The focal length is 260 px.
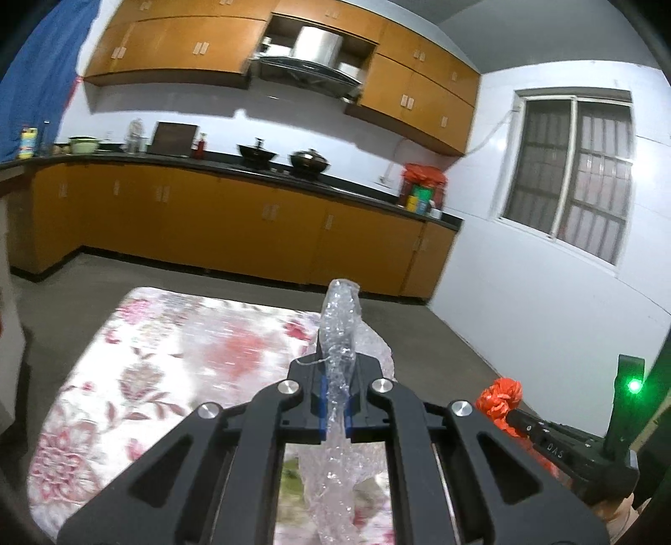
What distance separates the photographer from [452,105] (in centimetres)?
178.8

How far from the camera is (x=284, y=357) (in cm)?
29.7

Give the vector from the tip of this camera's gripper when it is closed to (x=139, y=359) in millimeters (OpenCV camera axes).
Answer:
(-310, 101, 176)

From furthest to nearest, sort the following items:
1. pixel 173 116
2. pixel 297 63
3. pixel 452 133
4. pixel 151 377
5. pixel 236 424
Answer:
pixel 452 133
pixel 173 116
pixel 297 63
pixel 151 377
pixel 236 424

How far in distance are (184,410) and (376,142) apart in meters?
2.423

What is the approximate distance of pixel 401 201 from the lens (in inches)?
90.81

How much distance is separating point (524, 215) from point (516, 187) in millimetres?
271

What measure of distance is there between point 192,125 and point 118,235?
3.549ft

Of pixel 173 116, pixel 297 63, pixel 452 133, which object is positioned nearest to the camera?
pixel 297 63

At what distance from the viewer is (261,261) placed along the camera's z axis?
1738mm

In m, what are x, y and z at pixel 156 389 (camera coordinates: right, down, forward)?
(-0.253, 0.164, 0.275)

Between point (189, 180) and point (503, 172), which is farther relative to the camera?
point (503, 172)

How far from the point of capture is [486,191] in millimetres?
1772

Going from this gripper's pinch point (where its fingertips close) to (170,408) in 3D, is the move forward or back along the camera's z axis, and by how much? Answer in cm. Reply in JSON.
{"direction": "forward", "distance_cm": 12.7}

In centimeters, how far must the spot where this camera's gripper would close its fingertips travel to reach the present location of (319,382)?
4.3

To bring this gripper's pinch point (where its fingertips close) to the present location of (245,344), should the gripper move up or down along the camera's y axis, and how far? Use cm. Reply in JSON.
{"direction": "down", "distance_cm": 5.3}

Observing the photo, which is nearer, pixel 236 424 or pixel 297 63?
pixel 236 424

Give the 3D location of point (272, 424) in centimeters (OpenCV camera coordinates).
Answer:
(-1.8, 4.3, 6.3)

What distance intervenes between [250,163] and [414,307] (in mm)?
1795

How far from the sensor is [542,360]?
113.0 cm

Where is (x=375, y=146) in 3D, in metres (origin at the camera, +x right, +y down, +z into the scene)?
(0.384, -1.175, 2.163)

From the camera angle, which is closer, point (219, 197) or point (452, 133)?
point (219, 197)

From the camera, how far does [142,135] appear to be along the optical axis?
1.434m

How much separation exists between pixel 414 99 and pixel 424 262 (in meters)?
1.400

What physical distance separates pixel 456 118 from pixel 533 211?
42.54 inches

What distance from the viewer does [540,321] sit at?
121.0cm

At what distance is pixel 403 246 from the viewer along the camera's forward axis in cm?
197.8
